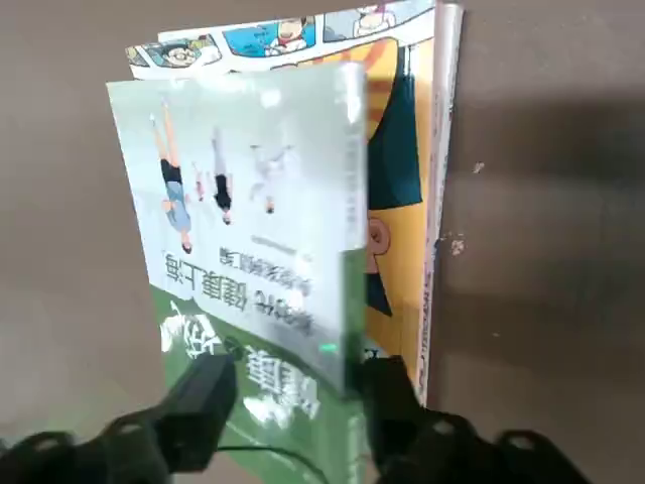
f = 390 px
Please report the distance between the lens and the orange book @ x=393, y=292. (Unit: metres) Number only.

0.186

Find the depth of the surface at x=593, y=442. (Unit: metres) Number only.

0.189

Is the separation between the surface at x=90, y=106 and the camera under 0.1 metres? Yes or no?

no

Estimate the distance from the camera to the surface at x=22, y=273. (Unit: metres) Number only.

0.481

